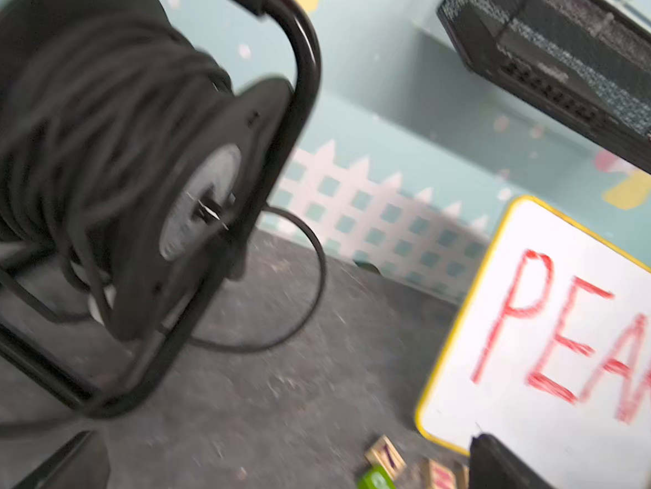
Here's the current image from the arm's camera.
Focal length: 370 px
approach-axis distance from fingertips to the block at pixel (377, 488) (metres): 0.160
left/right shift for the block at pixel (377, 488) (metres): right by 0.091
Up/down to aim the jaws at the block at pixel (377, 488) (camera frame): down
